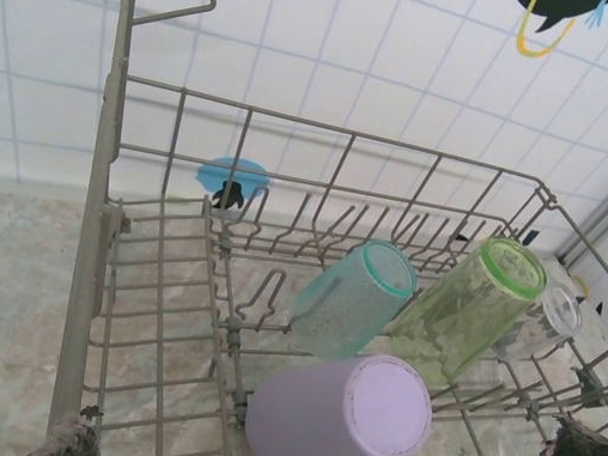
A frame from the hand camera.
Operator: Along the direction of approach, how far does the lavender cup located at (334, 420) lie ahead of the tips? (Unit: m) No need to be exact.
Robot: Approx. 0.13 metres
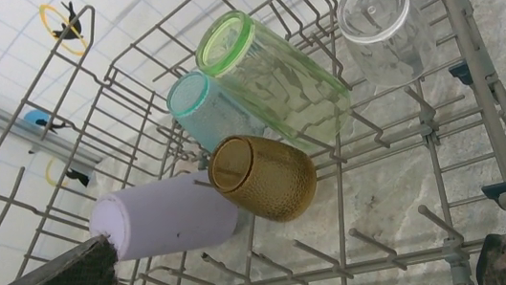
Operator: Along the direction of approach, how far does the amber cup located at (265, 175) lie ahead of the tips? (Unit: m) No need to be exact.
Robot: Approx. 0.18 metres
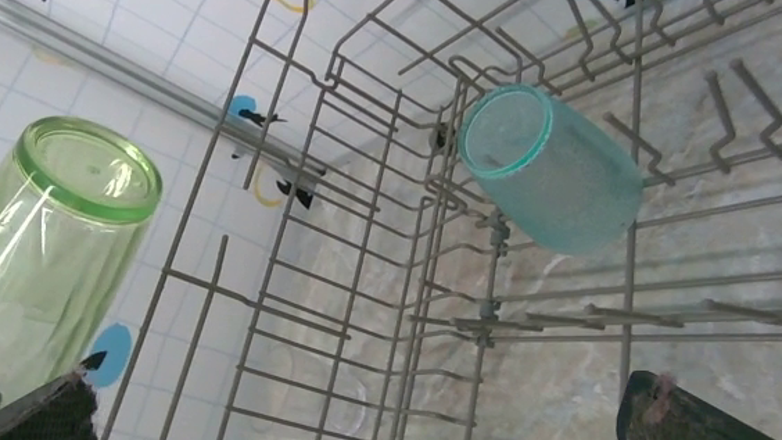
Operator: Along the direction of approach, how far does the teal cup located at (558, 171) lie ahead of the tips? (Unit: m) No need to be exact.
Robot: Approx. 0.19 metres
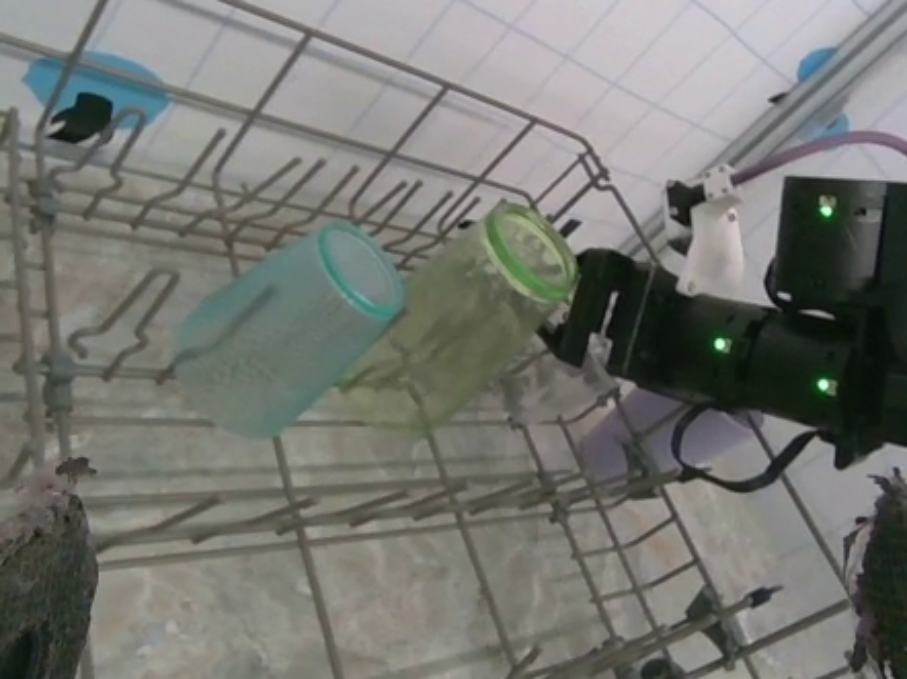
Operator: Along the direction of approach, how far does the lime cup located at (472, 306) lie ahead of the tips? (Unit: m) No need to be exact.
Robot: Approx. 0.28 metres
